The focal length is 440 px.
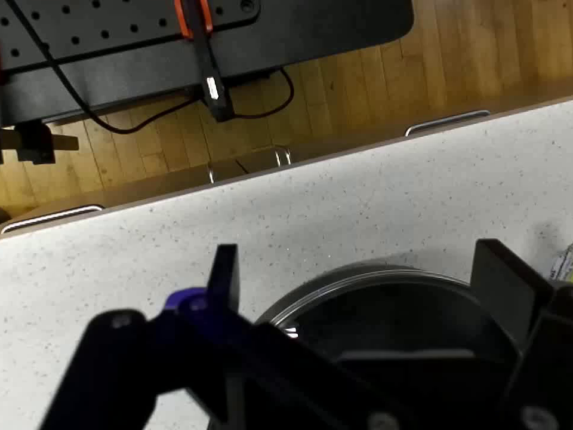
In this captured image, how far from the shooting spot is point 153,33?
13.26 inches

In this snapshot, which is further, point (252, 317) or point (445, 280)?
point (252, 317)

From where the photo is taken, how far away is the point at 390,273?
1.023ft

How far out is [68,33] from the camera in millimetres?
326

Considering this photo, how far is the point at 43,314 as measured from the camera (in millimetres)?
334

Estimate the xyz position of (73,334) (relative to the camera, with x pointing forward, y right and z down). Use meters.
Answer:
(0.341, -0.169, 0.094)

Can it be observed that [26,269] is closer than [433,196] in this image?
Yes

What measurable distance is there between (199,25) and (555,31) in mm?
1340

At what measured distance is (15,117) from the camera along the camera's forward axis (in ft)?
1.114

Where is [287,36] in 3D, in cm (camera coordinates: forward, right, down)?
(36.1, 0.1, -14.8)

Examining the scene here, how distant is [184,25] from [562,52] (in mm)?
1363

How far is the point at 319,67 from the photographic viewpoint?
1.191 meters

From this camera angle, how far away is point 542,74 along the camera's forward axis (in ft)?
4.309

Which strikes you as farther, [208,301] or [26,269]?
[26,269]

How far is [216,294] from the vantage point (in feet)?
0.386

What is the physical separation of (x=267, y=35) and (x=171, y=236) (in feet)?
0.598

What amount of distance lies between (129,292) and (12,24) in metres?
0.219

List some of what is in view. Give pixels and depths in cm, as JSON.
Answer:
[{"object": "black pan", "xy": [390, 313], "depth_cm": 33.6}]
